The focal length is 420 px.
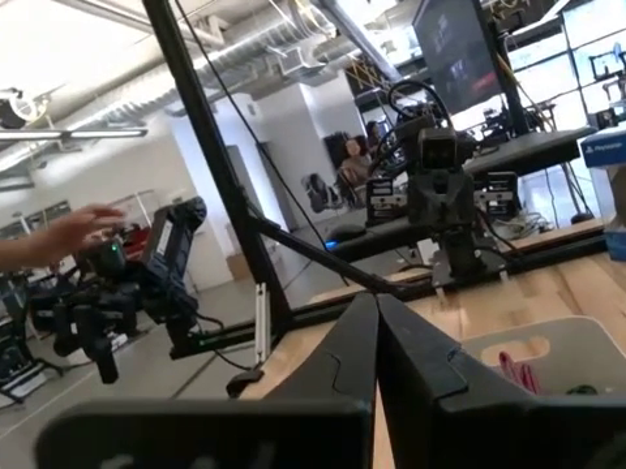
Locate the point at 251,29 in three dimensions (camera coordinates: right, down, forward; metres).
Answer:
(-0.585, -1.969, 4.087)

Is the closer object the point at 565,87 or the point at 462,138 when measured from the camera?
the point at 462,138

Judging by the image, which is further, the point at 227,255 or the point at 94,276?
the point at 227,255

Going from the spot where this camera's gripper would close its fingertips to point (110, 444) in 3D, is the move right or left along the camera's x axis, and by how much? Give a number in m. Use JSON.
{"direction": "left", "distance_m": 0.034}

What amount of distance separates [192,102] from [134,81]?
4.347 metres

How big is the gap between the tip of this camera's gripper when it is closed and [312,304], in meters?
0.781

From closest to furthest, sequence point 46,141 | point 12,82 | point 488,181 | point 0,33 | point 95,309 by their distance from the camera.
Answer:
point 488,181 < point 95,309 < point 0,33 < point 12,82 < point 46,141

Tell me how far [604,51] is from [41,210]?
21.139ft

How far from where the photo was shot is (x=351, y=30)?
4022 mm

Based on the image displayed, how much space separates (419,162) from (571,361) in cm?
29.8

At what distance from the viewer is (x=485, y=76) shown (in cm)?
102.8

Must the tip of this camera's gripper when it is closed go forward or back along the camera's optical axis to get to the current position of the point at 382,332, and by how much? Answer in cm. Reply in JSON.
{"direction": "back", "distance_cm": 2.4}

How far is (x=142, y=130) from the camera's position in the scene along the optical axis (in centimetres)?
496.1

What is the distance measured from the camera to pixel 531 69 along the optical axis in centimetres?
434.8

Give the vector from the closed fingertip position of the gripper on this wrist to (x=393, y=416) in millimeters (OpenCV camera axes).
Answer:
(-1, 17, -24)

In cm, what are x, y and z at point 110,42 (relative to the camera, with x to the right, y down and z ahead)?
(-189.1, -180.3, 406.2)

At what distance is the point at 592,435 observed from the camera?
0.112 feet

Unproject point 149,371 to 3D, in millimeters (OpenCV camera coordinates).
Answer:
(-1403, 1188, 3709)

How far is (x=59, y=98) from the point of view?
4.506 metres

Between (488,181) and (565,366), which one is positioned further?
(488,181)

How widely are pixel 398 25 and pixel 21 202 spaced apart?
4778 millimetres

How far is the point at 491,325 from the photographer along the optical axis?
21.95 inches

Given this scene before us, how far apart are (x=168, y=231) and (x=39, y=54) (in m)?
3.976

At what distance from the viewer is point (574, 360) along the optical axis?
350mm

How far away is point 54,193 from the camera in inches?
199.05

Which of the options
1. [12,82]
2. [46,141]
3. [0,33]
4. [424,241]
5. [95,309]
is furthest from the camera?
[46,141]

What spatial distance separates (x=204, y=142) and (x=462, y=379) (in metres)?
0.756
